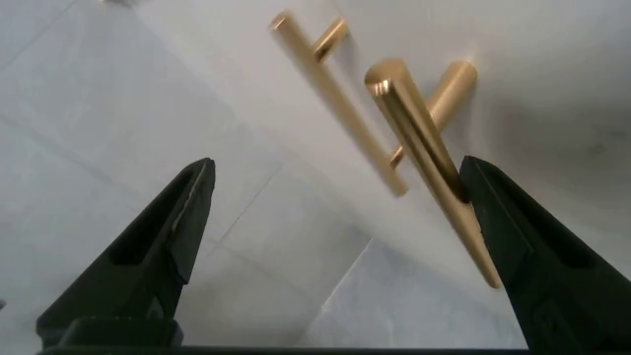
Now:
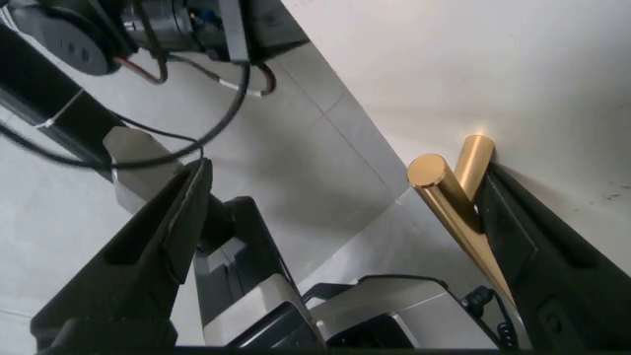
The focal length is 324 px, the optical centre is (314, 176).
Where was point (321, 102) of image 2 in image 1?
[206, 244]
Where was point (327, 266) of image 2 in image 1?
out of view
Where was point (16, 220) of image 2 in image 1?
out of view
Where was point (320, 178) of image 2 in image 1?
[223, 323]
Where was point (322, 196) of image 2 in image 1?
[229, 341]
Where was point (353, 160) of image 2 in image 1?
[257, 293]
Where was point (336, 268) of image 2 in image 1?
out of view
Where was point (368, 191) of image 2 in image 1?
[282, 320]
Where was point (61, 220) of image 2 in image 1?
out of view
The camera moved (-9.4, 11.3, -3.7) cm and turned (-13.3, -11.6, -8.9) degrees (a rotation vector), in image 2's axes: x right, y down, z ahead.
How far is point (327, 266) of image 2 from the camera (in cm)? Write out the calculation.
Same point in image 1: out of view, so can't triangulate
Estimated depth ~ 95.9 cm
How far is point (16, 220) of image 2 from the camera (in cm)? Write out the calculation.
Same point in image 1: out of view, so can't triangulate
Estimated depth ~ 58.8 cm
